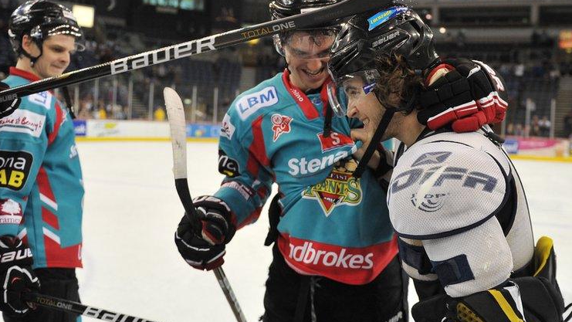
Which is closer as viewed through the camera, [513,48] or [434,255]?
[434,255]

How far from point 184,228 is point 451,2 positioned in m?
22.6

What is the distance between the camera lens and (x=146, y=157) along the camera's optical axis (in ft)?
32.9

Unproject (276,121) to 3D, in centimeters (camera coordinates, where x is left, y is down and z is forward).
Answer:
(3, -11, 167)

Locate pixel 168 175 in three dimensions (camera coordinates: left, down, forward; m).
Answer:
(1.55, 0.20, 7.93)

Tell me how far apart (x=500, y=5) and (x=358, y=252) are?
22453 millimetres

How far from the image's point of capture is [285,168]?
5.46 ft

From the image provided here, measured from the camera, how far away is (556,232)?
197 inches

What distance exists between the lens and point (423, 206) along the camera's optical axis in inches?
37.0

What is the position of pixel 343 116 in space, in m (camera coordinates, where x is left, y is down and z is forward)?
(-0.15, -0.11, 1.49)

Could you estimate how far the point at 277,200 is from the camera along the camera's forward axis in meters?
1.76

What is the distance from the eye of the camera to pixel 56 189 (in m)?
1.81

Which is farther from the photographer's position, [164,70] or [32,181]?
[164,70]

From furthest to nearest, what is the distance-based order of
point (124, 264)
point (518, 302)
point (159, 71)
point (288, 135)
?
point (159, 71)
point (124, 264)
point (288, 135)
point (518, 302)

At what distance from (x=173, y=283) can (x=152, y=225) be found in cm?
151

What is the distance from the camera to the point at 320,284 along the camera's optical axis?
1.64 meters

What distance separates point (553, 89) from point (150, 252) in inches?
658

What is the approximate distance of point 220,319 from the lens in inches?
117

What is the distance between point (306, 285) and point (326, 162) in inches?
13.5

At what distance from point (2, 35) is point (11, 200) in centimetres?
1636

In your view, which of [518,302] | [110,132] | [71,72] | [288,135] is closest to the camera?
[518,302]

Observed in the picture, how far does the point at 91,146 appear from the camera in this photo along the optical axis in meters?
11.4

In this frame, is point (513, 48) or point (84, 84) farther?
point (513, 48)
